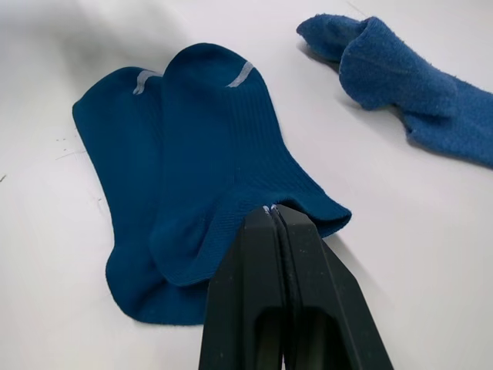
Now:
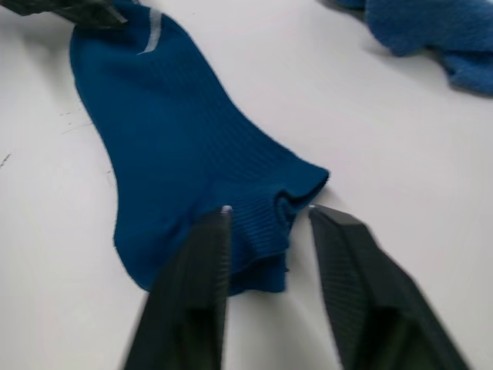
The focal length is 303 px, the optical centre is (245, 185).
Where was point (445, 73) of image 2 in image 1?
[405, 130]
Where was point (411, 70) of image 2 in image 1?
[376, 124]
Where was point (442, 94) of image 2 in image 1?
[403, 147]
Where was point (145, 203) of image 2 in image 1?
[132, 235]
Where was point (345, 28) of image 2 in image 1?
[323, 80]
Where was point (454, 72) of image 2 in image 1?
[411, 131]
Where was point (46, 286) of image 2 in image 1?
[36, 306]
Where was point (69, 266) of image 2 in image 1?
[58, 288]
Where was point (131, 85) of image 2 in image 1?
[125, 120]
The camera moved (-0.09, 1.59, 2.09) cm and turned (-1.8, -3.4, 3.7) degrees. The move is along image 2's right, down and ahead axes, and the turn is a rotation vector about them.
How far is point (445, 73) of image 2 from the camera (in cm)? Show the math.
In image 1: (405, 130)
Lens distortion: too large to triangulate
Estimated depth ≈ 18.6 cm
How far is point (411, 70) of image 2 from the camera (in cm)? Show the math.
In image 1: (376, 124)
Lens distortion: small
With the camera's turn undone = (376, 124) rotated by (1.8, 3.4, -3.7) degrees = (394, 103)
Disparity in y = 103 - 70 = 33 px
Pixels from centre = 103 - 185 = -82 px
Depth = (focal length * move down - pixels from centre * move ahead) / disparity = (303 * 1.59 - (-82) * 2.09) / 33 = (481.77 - (-171.38)) / 33 = 653.15 / 33 = 19.8 cm
